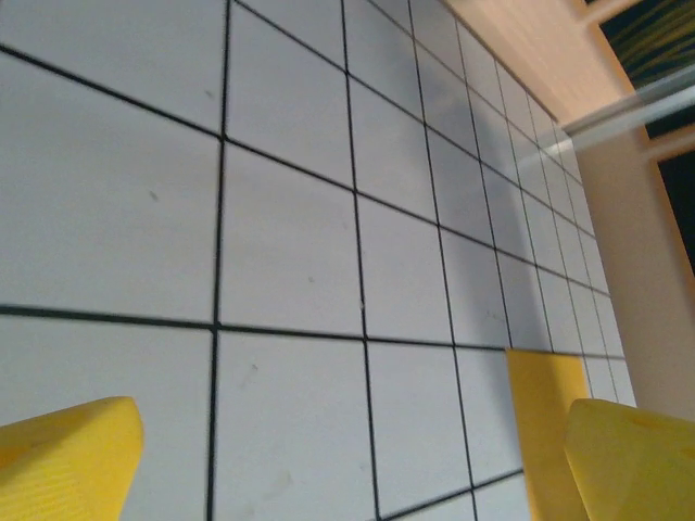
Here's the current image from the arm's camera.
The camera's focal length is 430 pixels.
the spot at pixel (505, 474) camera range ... 335 millimeters.
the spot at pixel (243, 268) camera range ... 214 millimeters.
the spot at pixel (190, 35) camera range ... 228 millimeters.
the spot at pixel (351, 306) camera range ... 261 millimeters.
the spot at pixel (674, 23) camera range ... 608 millimeters.
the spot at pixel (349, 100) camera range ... 316 millimeters.
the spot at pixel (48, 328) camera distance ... 150 millimeters.
